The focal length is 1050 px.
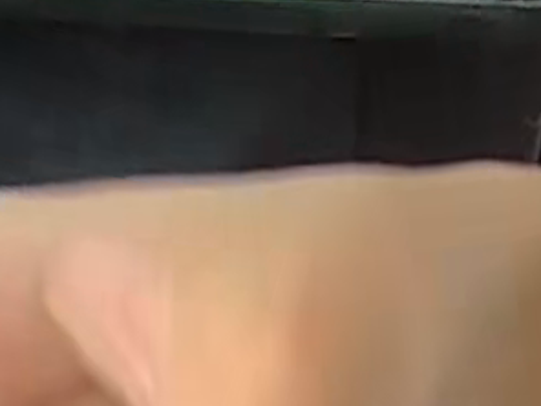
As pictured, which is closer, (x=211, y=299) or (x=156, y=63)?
(x=211, y=299)

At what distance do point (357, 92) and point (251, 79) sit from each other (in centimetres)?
4.2

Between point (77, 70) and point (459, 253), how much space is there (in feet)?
0.97

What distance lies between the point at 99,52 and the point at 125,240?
0.29 m

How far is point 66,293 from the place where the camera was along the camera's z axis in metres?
0.14

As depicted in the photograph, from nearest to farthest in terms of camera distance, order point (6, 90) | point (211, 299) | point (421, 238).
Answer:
point (211, 299), point (421, 238), point (6, 90)

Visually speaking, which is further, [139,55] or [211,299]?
[139,55]

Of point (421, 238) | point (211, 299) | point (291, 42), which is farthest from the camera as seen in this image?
point (291, 42)

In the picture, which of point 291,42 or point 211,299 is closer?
point 211,299

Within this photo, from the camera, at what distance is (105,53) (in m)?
0.42

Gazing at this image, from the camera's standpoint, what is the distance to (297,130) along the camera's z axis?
435 millimetres

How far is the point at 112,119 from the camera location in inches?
17.32

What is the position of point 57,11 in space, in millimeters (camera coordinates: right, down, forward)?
(-84, -75, 409)

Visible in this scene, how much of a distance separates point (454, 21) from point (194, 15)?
96 mm

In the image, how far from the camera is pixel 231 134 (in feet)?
1.43

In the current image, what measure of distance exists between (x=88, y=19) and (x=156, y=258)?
288mm

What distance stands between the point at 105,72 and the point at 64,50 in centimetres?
1.8

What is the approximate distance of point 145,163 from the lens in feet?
1.50

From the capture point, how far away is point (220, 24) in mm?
395

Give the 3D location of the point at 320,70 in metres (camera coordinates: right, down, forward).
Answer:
(0.019, -0.051, 0.402)

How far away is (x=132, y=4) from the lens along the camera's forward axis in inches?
15.80

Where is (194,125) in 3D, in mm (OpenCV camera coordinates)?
(-32, -32, 436)

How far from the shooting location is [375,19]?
0.39 m
